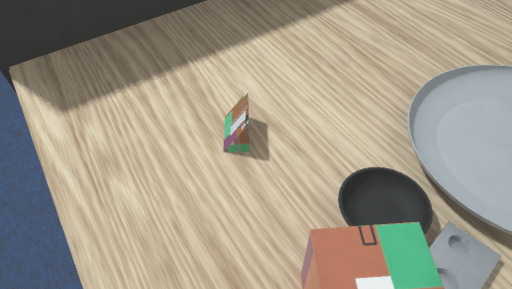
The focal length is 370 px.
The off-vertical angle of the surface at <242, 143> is 0°.
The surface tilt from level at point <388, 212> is 0°.
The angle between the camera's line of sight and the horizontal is 50°.
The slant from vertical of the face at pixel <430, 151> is 73°.
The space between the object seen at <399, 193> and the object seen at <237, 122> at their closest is 11 cm.
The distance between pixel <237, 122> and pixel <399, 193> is 19 cm.
